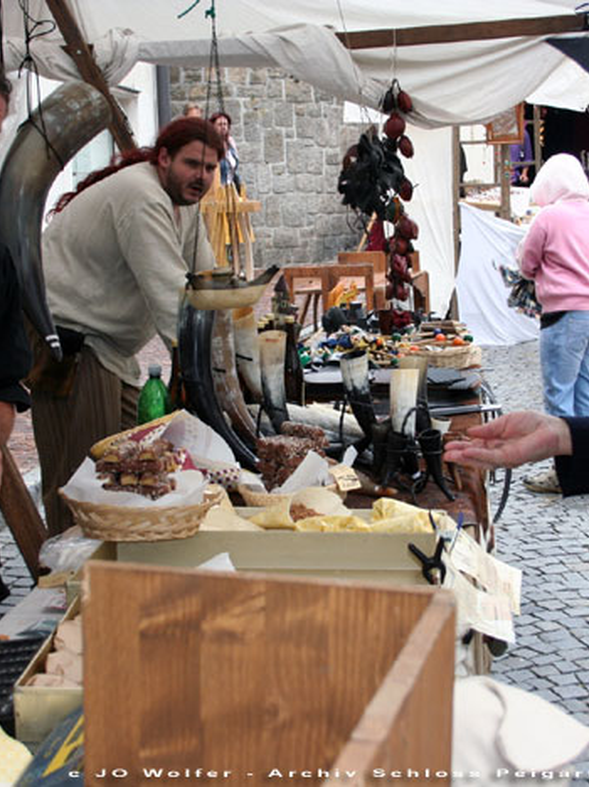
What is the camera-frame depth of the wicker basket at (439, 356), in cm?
464.1
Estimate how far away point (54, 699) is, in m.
1.530
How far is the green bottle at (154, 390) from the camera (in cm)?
287.4
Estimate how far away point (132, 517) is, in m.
1.972
